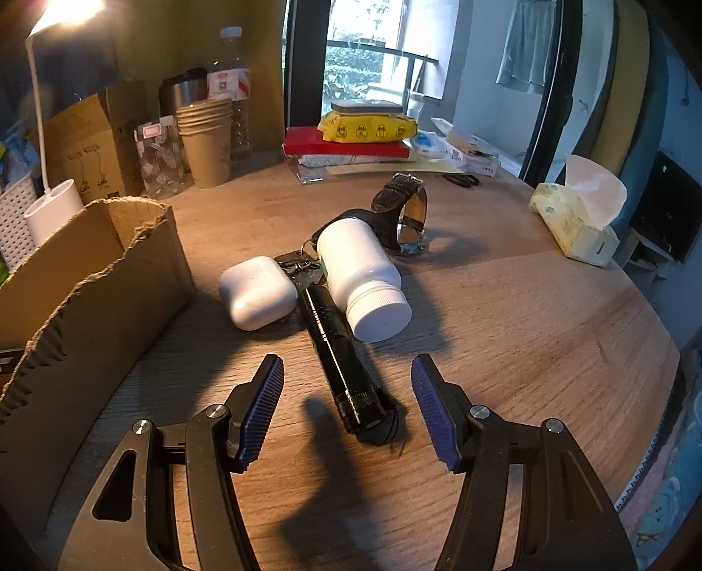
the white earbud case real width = 4 cm
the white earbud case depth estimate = 15 cm
